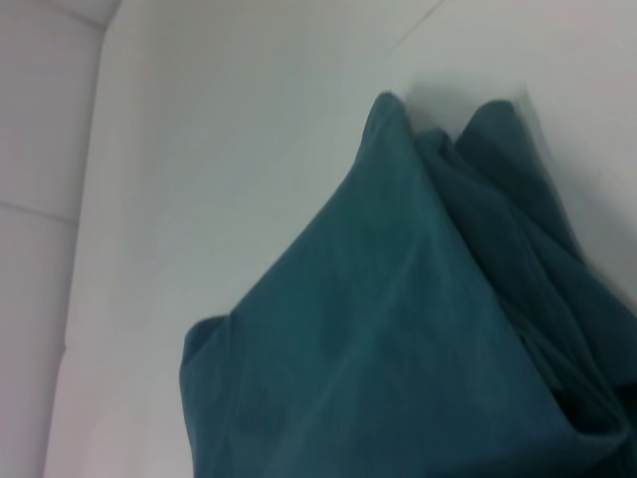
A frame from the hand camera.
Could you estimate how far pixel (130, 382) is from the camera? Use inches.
24 in
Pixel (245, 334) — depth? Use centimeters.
35 cm
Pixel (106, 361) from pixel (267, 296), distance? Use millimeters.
428 mm
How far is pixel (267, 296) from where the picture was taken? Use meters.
0.34 m
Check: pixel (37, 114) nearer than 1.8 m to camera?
Yes
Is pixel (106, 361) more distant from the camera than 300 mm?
Yes
